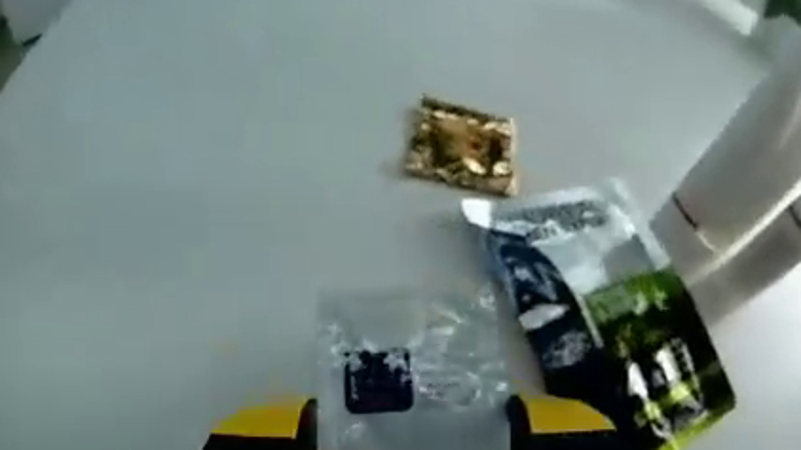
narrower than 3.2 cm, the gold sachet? no
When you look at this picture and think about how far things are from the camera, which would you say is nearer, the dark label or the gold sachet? the dark label
